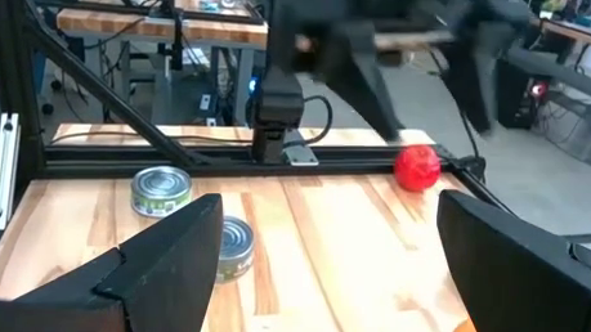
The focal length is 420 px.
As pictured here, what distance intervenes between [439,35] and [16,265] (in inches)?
19.81

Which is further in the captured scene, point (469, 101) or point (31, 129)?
point (31, 129)

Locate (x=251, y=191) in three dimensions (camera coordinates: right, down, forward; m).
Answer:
(-0.070, 0.039, 0.673)

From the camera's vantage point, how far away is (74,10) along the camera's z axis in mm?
1471

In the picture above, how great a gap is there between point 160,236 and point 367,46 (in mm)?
215

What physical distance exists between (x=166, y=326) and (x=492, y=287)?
62 millimetres

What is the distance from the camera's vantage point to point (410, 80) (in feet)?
13.89

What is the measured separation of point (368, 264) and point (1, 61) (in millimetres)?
540

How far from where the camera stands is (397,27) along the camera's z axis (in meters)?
0.28

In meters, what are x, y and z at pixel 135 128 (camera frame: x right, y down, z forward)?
(-0.237, -0.057, 0.621)

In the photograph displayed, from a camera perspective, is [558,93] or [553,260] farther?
[558,93]

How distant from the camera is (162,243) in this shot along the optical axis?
76 mm

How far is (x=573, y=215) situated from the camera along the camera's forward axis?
94.15 inches

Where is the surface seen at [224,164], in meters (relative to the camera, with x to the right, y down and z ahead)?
(-0.117, -0.004, 0.696)

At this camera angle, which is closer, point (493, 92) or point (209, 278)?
point (209, 278)

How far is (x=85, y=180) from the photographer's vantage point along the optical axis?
635 millimetres

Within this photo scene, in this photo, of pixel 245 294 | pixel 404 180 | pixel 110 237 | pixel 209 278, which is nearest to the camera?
pixel 209 278

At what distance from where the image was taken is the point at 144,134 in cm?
63.2

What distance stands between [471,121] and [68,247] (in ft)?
1.56

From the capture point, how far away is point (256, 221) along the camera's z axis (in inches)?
24.03

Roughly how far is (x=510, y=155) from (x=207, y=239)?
3.29 metres

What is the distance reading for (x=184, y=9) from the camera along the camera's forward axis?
5.360ft

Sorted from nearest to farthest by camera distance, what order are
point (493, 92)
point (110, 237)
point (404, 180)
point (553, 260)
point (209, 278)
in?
point (553, 260) < point (209, 278) < point (493, 92) < point (110, 237) < point (404, 180)
